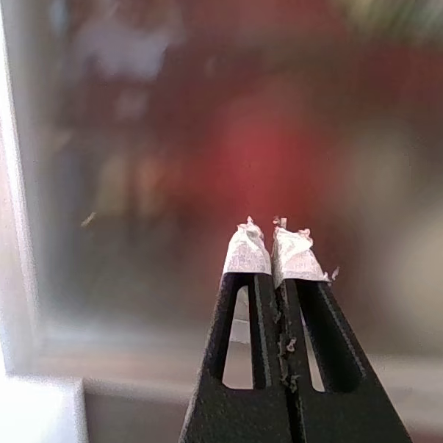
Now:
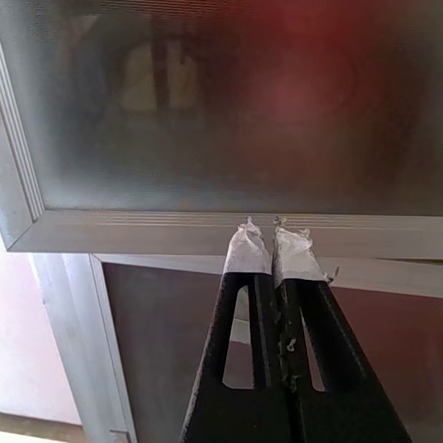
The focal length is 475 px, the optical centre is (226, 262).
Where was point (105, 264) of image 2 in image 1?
[86, 383]
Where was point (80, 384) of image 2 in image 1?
out of view
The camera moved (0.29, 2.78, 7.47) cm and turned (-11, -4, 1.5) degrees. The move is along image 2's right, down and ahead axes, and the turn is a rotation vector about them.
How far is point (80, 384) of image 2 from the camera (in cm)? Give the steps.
Same point in image 1: out of view, so can't triangulate
Estimated depth ≈ 54.2 cm
